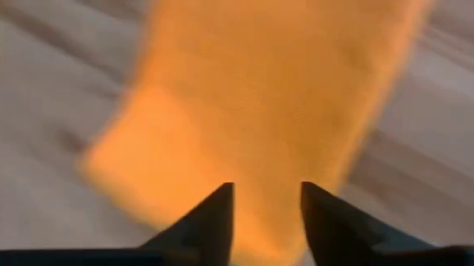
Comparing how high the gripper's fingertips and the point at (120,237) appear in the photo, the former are higher.
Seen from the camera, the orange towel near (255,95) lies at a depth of 177mm.
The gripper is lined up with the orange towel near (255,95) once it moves 4mm to the left and 27mm up.
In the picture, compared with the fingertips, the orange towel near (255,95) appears higher.
